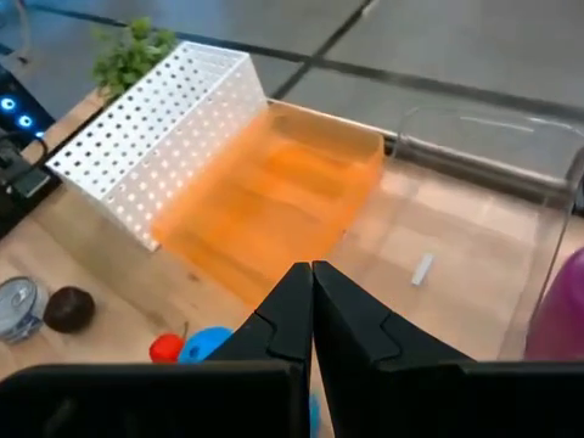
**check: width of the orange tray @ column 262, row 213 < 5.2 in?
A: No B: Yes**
A

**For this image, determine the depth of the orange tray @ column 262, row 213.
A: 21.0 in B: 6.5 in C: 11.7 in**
A

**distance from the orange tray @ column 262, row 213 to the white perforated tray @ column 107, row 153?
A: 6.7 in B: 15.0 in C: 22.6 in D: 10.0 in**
D

